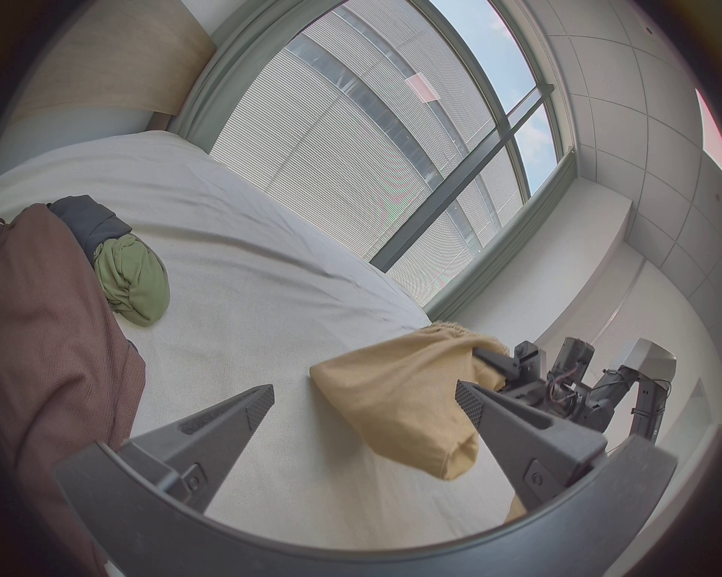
**For the surface at (x=479, y=326) and the surface at (x=329, y=123), whose distance to the camera is larger?**
the surface at (x=479, y=326)

**For the surface at (x=428, y=222) and the surface at (x=343, y=278), whose distance to the camera is larger?**
the surface at (x=428, y=222)

**For the surface at (x=269, y=378) and the surface at (x=433, y=201), whose distance to the camera is larger?**
the surface at (x=433, y=201)

**Quick one: depth of the surface at (x=409, y=183) in centimetres? A rough figure will do. Spell it out.**
one hundred twenty-six centimetres

**Measure the surface at (x=269, y=378) to the surface at (x=343, y=278), straight line. Measure in centimetres. A rough figure will do. Spell it out.**
fifty-four centimetres

**Tell me the distance between the surface at (x=479, y=326) and the surface at (x=433, y=201). Measure in centimetres. A rough figure will do. Spell it out.**
one hundred thirty centimetres

